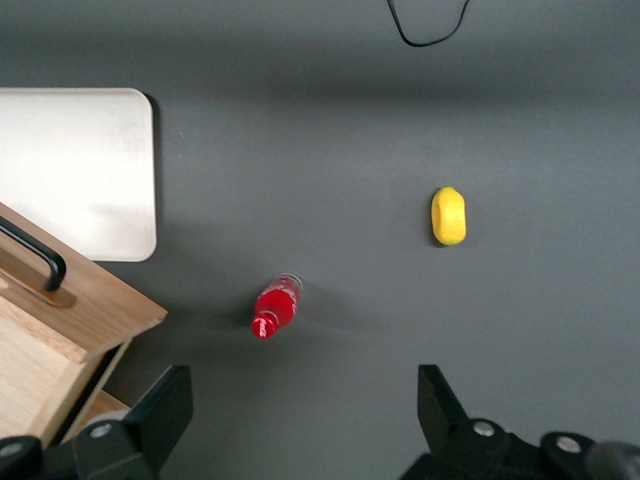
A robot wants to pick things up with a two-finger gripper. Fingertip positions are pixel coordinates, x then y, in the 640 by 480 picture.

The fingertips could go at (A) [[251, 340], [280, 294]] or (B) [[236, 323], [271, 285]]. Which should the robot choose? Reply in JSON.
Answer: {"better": "A", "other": "slips"}

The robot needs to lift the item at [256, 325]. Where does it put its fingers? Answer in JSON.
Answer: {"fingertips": [[251, 308], [286, 329]]}

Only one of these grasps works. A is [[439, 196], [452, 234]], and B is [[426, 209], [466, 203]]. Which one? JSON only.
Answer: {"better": "B", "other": "too_narrow"}

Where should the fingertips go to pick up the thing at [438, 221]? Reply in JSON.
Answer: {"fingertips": [[426, 217], [466, 214]]}

